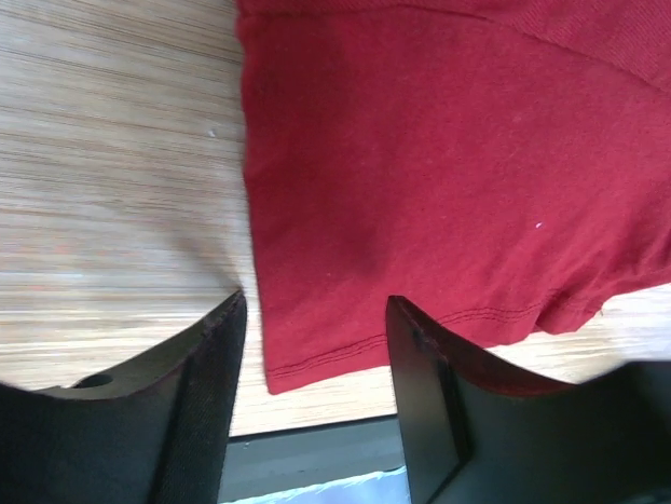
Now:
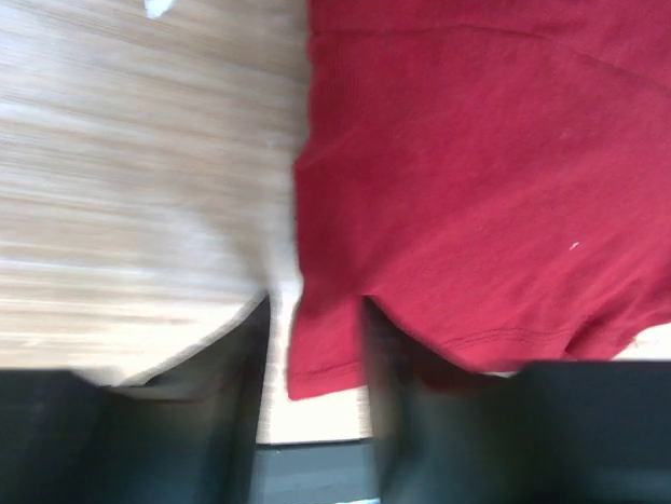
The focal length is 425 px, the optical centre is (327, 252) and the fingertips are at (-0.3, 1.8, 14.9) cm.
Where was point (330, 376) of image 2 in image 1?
[307, 367]
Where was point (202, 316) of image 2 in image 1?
[158, 316]
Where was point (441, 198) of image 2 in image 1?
[399, 188]
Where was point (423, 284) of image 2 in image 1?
[392, 273]
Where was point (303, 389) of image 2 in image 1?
[283, 381]
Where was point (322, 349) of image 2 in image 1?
[296, 342]
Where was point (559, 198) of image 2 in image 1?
[518, 181]
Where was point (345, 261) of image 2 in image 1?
[307, 256]
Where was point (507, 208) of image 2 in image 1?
[467, 195]
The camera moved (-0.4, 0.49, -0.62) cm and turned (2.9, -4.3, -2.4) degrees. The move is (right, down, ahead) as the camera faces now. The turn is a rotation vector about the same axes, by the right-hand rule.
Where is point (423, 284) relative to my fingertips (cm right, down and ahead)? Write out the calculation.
In image 1: (392, 273)
Lens distortion: small
Without the rotation = (392, 273) rotated by (-2.9, 4.3, 2.4) degrees = (424, 299)
Parallax in y = 299 - 284 = 15 px
Pixels from centre = 299 - 252 = 47 px
Depth = (focal length * move down - pixels from centre * move ahead) / parallax = (425 * 0.49 - 47 * (-0.62)) / 15 = (208.25 - (-29.14)) / 15 = 237.39 / 15 = 15.8 cm
Right of the camera = (x - centre x) * depth / focal length = (423 - 327) * 15.8 / 425 = 3.6 cm
Down from the camera = (y - centre y) * depth / focal length = (284 - 252) * 15.8 / 425 = 1.2 cm
Offset = (right, down, depth) - fingertips = (3.6, 1.2, 15.8) - (-0.3, 1.8, 14.9) = (3.9, -0.6, 0.9) cm
Between the fingers? maybe
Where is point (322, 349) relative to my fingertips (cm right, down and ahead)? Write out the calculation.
In image 1: (296, 342)
Lens distortion: small
Without the rotation = (296, 342) rotated by (-2.9, 4.3, 2.4) degrees = (324, 364)
Parallax in y = 364 - 349 = 15 px
Pixels from centre = 364 - 252 = 112 px
Depth = (focal length * move down - pixels from centre * move ahead) / parallax = (425 * 0.49 - 112 * (-0.62)) / 15 = (208.25 - (-69.44)) / 15 = 277.69 / 15 = 18.5 cm
Right of the camera = (x - centre x) * depth / focal length = (322 - 327) * 18.5 / 425 = -0.2 cm
Down from the camera = (y - centre y) * depth / focal length = (349 - 252) * 18.5 / 425 = 4.2 cm
Offset = (right, down, depth) - fingertips = (-0.2, 4.2, 18.5) - (-0.3, 1.8, 14.9) = (0.1, 2.4, 3.6) cm
Between the fingers? no
